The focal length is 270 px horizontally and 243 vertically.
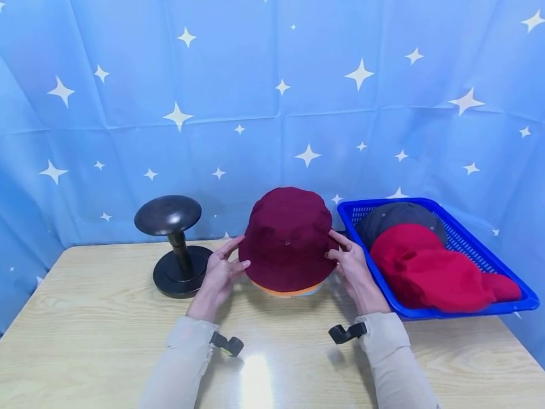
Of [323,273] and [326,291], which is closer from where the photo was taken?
[323,273]

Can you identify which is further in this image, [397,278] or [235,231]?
[235,231]

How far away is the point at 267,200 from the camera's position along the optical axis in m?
0.506

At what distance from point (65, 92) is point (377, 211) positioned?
0.725 m

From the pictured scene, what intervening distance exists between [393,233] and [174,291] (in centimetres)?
49.5

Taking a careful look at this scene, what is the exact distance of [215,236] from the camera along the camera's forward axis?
0.724 meters

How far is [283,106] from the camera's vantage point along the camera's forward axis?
0.565 meters

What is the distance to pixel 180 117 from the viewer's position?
535 millimetres

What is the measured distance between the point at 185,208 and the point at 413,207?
49.8 centimetres

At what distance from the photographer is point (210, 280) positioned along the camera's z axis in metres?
0.494

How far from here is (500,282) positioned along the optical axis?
496 mm

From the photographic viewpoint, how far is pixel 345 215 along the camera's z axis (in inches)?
27.04

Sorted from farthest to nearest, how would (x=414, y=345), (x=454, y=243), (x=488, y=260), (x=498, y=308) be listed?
(x=454, y=243) > (x=488, y=260) > (x=414, y=345) > (x=498, y=308)

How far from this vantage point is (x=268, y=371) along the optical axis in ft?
1.552

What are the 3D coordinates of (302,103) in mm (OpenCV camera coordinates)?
(63, -236, 566)

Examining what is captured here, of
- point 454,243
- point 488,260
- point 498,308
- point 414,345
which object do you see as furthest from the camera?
point 454,243

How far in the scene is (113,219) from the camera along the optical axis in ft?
2.208

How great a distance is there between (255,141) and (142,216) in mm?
295

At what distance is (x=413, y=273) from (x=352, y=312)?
177 millimetres

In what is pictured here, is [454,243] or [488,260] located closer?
[488,260]

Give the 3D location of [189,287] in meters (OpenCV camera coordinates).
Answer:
(-0.189, 0.208, 0.597)

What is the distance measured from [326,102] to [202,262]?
19.58 inches

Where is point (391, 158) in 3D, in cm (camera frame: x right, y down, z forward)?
(29.3, -12.4, 67.8)
